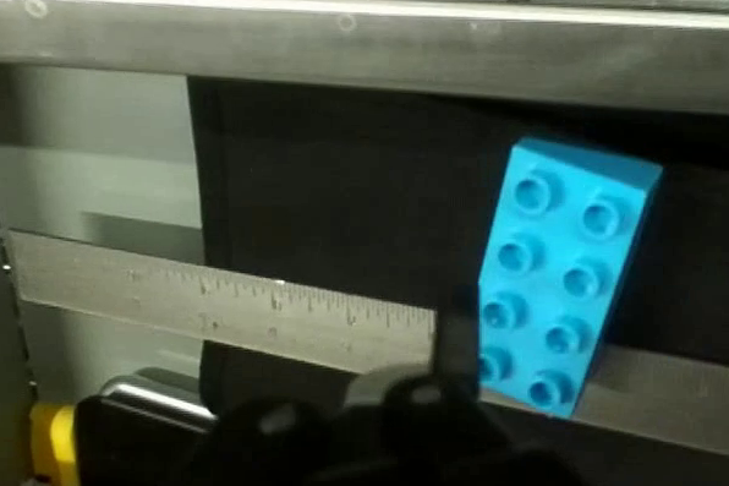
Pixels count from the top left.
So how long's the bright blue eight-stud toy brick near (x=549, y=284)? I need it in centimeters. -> Around 6.8 cm.
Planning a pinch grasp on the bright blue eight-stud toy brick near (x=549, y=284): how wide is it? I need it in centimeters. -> Around 3.5 cm.
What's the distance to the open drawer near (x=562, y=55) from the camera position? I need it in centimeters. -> Around 17.9 cm.
